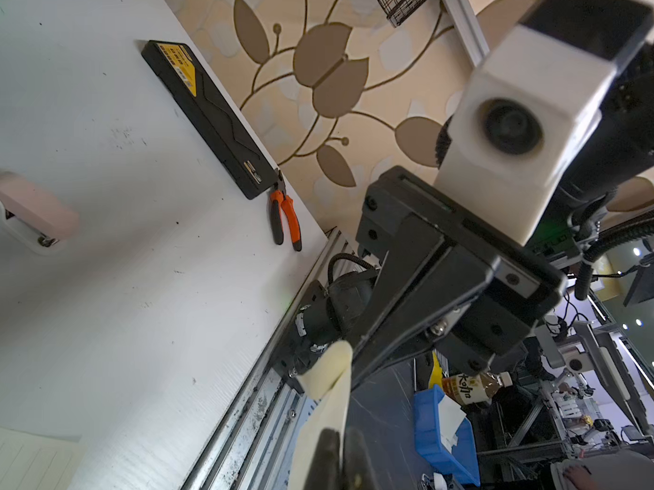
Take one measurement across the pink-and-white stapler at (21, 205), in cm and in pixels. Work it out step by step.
Real span ≈ 4.4 cm
Endpoints: (4, 230), (36, 185)
Apparent span = √((36 - 4)² + (230 - 185)²) = 55 px
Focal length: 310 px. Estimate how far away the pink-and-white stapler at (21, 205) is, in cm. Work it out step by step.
Distance = focal length × real span / apparent span = 310 × 4.4 / 55 = 24.8 cm
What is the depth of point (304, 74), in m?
0.629
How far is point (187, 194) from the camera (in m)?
0.420
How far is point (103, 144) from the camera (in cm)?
35.0
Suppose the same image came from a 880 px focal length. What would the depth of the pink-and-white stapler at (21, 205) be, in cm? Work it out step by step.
Distance = focal length × real span / apparent span = 880 × 4.4 / 55 = 70.4 cm
